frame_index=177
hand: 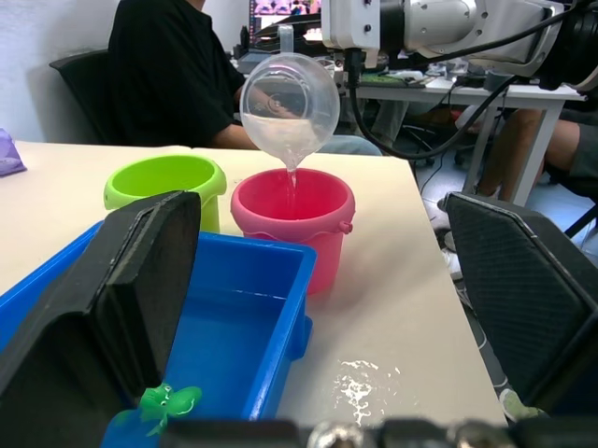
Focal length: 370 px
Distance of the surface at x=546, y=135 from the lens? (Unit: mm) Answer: 1087
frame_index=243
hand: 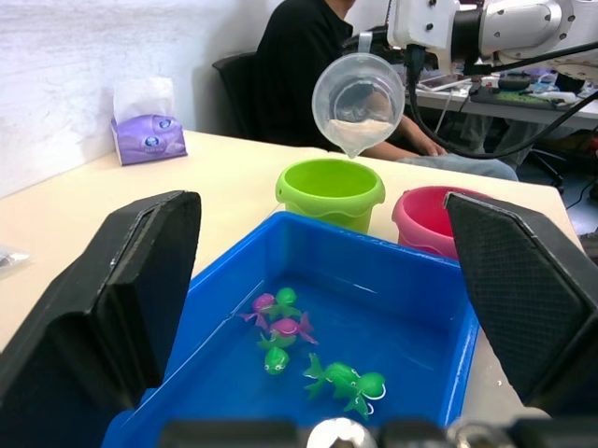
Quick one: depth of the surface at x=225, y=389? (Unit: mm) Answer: 271
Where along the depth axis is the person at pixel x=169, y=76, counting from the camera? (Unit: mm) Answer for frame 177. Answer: 879
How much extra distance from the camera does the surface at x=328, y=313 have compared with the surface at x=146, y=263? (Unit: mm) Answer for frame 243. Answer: 275
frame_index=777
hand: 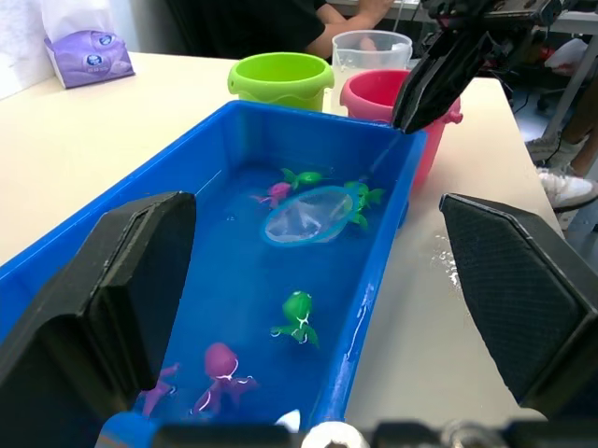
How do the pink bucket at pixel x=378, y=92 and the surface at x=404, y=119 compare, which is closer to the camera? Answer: surface at x=404, y=119
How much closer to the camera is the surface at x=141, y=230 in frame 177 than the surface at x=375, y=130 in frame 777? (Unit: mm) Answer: 233
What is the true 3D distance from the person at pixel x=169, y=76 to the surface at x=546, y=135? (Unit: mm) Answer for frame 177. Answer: 1078
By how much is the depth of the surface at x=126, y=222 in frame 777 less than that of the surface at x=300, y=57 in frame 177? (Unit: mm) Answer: 221
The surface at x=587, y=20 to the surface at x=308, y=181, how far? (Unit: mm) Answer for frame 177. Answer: 268
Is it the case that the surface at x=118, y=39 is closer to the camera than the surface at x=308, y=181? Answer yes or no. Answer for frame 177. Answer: No.
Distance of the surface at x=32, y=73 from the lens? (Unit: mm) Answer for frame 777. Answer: 658
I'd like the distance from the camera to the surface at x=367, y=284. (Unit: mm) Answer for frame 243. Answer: 334
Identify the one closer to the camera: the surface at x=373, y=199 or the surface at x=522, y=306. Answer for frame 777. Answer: surface at x=522, y=306
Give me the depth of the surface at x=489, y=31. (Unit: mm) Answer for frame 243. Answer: 313
